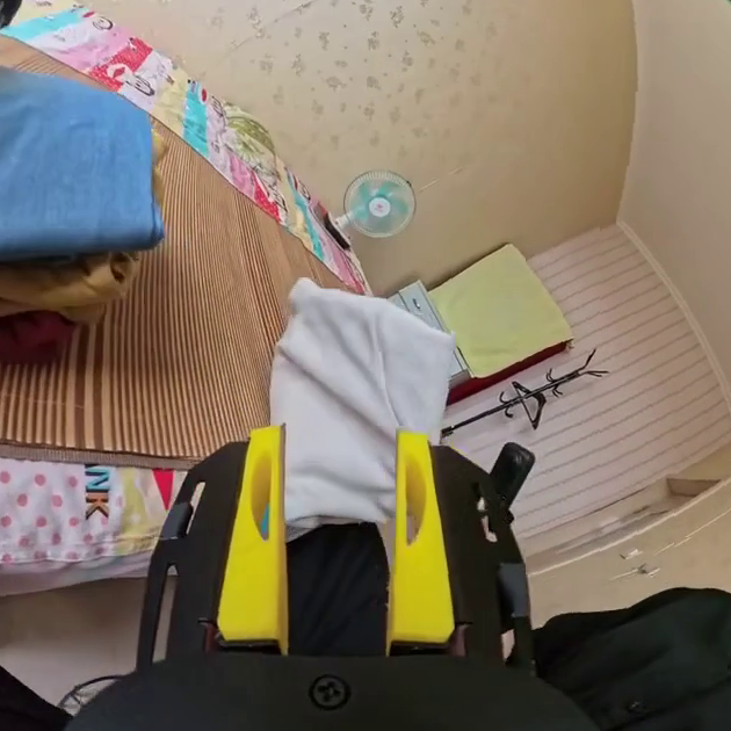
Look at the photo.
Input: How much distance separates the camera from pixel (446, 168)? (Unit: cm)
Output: approx. 262 cm
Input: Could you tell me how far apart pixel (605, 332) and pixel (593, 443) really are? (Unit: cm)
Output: approx. 126 cm
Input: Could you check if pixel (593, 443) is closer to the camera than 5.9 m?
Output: yes
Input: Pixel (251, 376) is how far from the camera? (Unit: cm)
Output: approx. 69 cm
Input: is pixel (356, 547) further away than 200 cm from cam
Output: no
